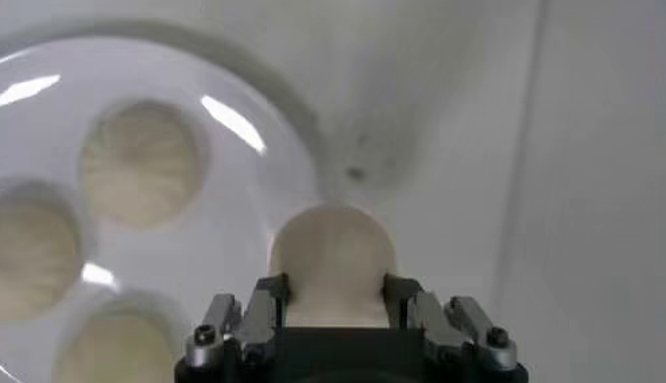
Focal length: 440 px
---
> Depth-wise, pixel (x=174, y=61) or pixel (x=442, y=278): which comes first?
Pixel (x=174, y=61).
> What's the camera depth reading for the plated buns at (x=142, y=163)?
31.9 cm.
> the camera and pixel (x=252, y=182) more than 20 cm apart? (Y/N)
Y.
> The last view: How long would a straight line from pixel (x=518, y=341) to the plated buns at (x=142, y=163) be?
36.3 cm.
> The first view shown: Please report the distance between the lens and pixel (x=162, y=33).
32.6 cm.
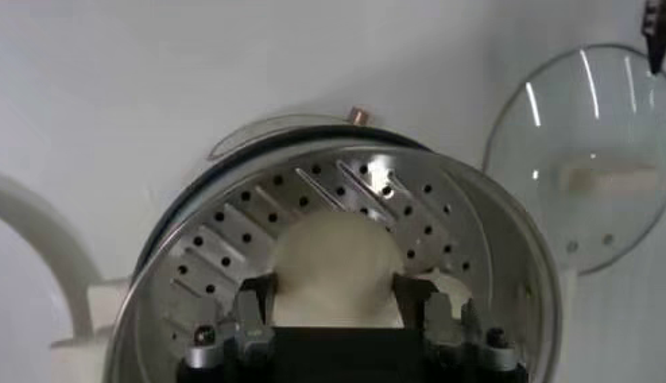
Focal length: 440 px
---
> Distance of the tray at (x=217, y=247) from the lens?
30.5 cm.
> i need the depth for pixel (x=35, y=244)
40.9 cm.
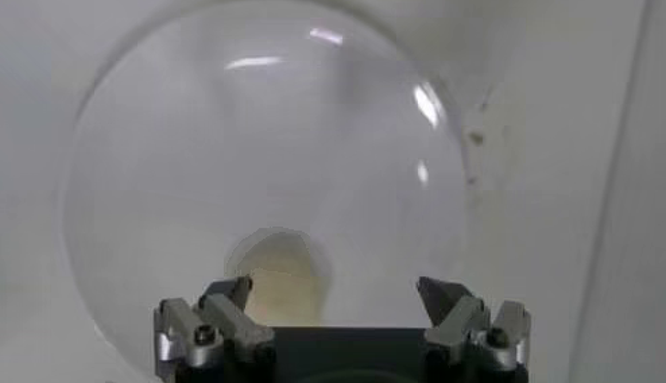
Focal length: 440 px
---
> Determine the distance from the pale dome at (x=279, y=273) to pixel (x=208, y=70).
16.6 cm.
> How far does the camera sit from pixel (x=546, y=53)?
41.5 cm.
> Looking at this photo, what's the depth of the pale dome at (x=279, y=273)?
34.8 cm.
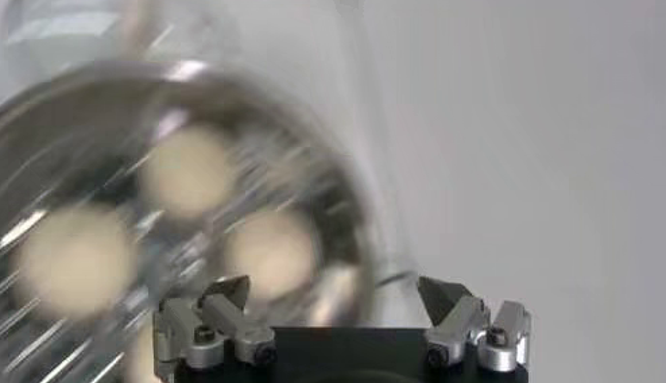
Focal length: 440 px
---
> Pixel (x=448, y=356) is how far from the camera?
15.1 cm.
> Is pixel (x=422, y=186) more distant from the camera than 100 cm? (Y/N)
N.
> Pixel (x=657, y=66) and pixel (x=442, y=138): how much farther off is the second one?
23.9 cm.
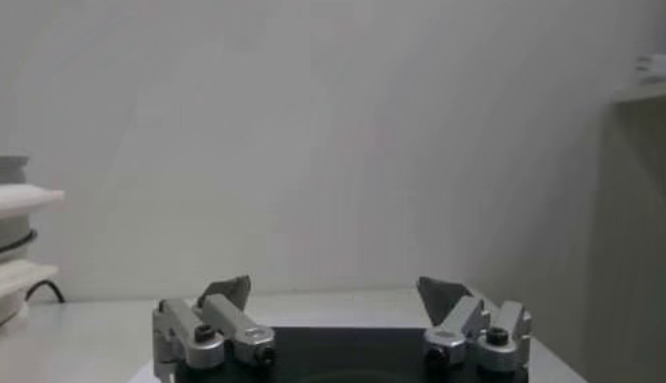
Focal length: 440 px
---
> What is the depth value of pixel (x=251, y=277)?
68.1 cm.
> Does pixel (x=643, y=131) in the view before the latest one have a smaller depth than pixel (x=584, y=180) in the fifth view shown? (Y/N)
Y.
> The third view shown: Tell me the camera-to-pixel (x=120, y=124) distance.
31.7 cm.
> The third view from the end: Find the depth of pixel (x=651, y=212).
44.7 cm.
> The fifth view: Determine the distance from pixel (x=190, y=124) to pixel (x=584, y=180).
63.0 cm.
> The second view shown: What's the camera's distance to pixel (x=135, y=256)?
43.7 cm.
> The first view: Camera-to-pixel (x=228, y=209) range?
34.0 cm.
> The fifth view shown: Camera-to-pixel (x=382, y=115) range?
67.7 cm.
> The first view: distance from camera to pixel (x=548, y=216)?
41.9 cm.
